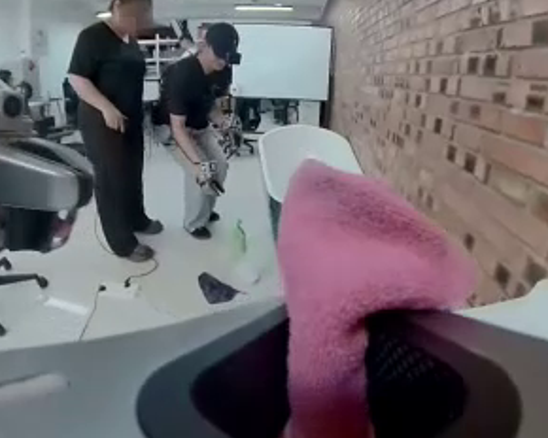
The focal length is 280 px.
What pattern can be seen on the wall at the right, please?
Brickwork with scattered darker bricks

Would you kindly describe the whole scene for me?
A fuzzy pink cloth fills much of the foreground, with a grey and black device around it at the bottom. Behind it, two people in black tops stand on a pale floor, one of them leaning forward and wearing a dark cap. A brick wall runs along the right, and a large white board stands at the back.

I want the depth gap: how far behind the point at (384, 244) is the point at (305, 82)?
3.05 m

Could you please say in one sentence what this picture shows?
A pink cloth is held up close to the camera in a bright room, with two people in dark tops standing further back near a brick wall.

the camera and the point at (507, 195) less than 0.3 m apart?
no

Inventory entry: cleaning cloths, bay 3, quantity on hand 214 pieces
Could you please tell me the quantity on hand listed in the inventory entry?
The quantity on hand is 214 pieces.

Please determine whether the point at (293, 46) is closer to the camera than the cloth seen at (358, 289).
no

